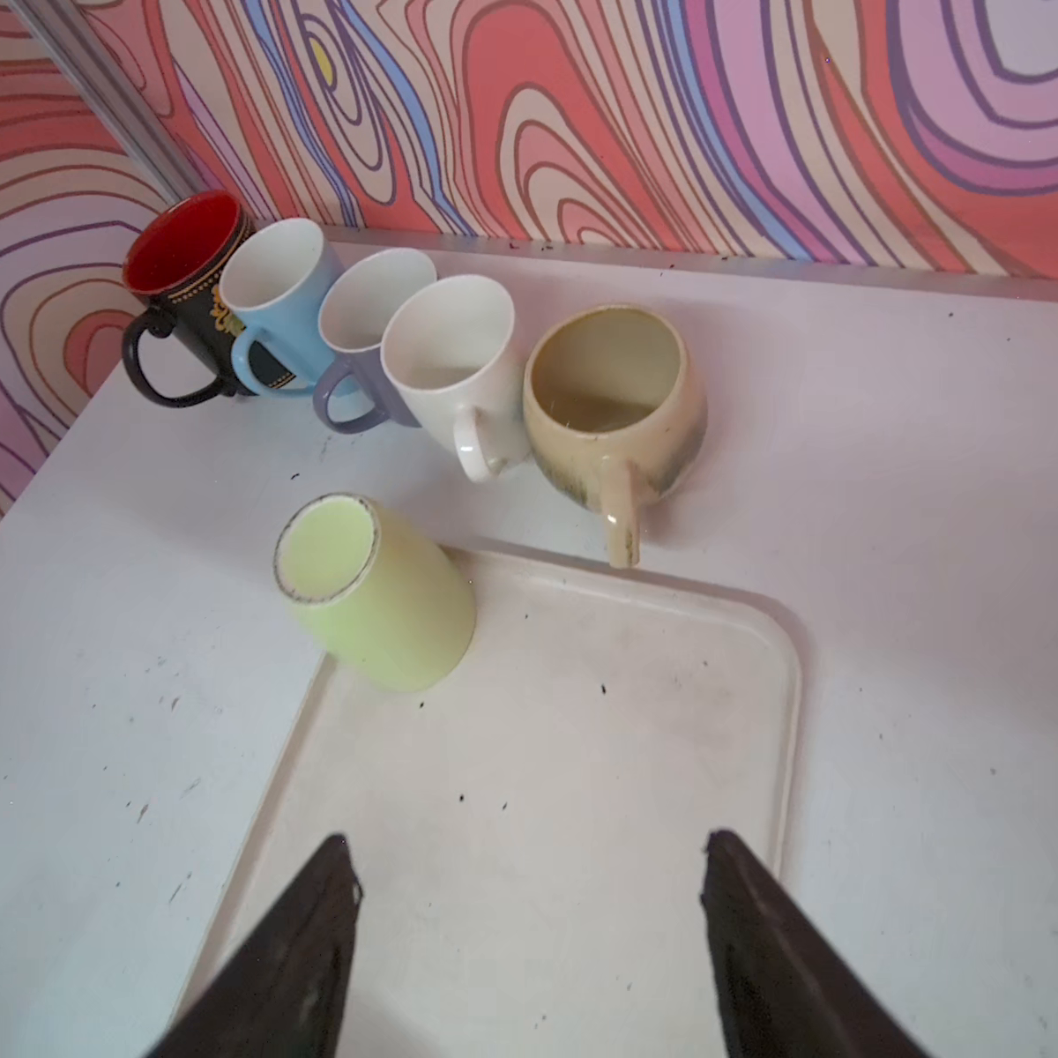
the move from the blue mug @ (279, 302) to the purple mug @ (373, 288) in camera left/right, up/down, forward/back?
right 2.2 in, then up 0.7 in, then forward 1.0 in

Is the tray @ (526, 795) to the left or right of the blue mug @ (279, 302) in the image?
right

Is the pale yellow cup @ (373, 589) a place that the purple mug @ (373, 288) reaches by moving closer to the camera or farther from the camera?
closer

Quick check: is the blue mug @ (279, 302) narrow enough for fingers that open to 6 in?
yes

